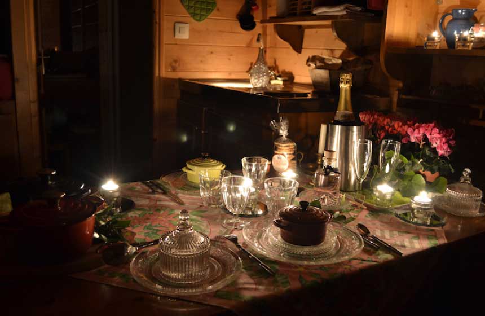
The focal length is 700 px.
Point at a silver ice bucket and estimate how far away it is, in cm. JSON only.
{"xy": [345, 152], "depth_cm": 201.2}
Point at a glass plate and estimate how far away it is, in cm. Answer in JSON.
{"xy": [302, 253], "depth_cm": 154.5}
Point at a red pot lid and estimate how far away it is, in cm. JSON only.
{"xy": [53, 211], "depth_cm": 144.0}
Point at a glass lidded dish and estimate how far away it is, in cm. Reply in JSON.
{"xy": [184, 253], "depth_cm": 141.5}
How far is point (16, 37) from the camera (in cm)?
266.7
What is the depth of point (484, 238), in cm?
173.5
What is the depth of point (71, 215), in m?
1.448
